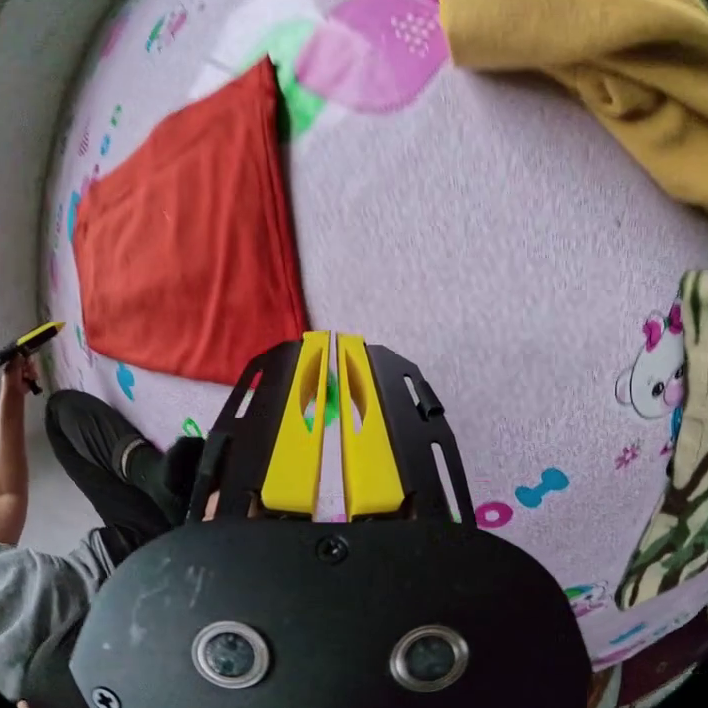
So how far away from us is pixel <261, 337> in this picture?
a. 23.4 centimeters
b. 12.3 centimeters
a
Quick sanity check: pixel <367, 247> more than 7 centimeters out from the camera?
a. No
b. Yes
b
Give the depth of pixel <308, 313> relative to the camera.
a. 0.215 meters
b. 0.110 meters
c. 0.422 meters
a
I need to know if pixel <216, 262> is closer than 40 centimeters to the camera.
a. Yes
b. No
a
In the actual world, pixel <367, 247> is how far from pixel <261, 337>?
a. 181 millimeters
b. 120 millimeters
b
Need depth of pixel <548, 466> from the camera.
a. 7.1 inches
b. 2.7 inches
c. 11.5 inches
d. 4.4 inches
a
